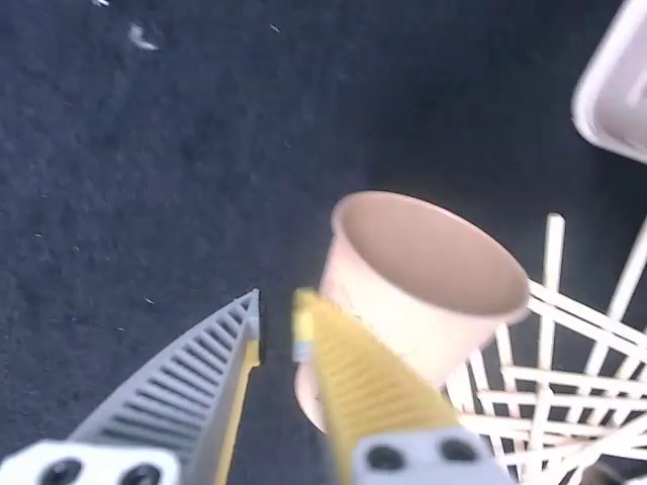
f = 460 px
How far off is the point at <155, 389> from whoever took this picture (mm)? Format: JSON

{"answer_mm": 91}

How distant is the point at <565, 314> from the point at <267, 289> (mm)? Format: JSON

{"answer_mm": 141}

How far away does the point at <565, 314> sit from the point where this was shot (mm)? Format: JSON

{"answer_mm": 218}

